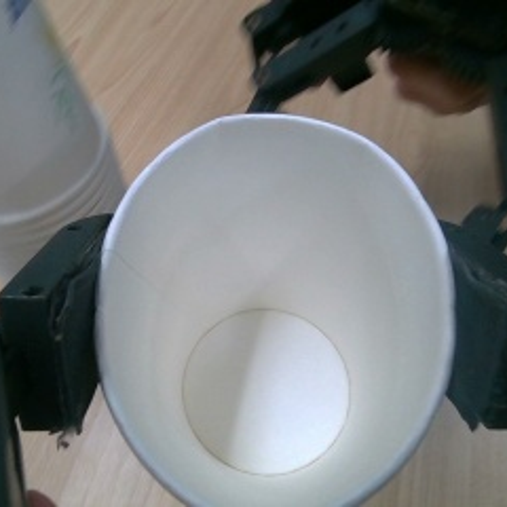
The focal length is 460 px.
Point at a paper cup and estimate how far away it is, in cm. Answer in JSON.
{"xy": [275, 307], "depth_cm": 14.9}
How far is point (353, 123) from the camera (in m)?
0.317
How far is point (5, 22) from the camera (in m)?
0.123
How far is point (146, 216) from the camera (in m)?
0.096
